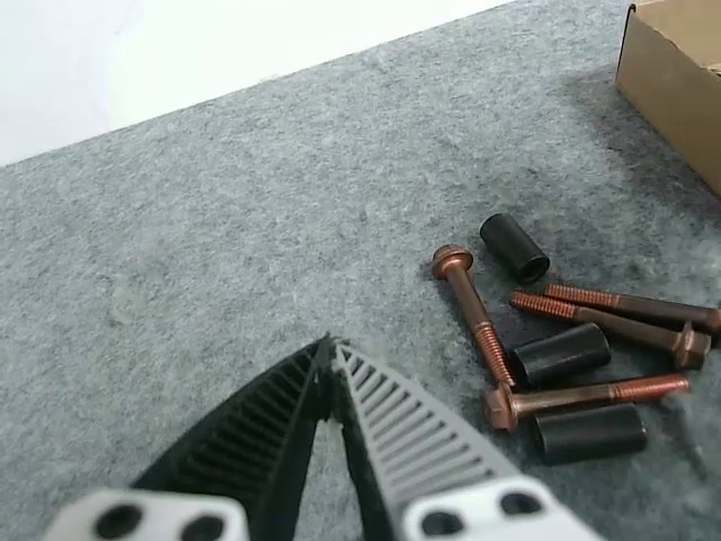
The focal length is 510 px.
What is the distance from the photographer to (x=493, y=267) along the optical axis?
0.241 meters

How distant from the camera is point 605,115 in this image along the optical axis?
0.985ft

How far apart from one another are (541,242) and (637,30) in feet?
0.452

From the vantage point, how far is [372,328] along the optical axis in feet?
0.757

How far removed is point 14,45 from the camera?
1.167 ft

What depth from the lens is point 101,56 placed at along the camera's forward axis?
376 mm

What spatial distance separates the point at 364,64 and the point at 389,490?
14.89 inches

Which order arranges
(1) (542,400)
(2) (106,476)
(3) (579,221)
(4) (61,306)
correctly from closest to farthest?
(1) (542,400) < (2) (106,476) < (3) (579,221) < (4) (61,306)

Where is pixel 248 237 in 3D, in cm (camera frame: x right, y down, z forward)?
(-6.5, -1.9, 29.2)

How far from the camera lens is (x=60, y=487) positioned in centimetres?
21.0

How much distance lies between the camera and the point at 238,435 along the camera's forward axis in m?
0.093

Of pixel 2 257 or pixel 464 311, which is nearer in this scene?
pixel 464 311

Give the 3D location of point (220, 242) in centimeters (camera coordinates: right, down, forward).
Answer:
(-8.1, -1.6, 29.3)

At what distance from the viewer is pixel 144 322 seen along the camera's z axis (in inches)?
10.32

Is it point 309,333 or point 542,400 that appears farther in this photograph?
point 309,333

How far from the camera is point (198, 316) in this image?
257 millimetres

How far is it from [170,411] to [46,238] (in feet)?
0.596

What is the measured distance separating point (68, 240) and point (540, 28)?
1.204ft

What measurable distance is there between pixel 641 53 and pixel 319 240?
0.670 ft

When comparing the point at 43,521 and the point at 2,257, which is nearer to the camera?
the point at 43,521

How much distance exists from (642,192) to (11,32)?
41.5 centimetres

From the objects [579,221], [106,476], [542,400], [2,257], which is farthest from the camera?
[2,257]

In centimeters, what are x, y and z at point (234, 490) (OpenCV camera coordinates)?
(-2.0, 3.5, 8.0)
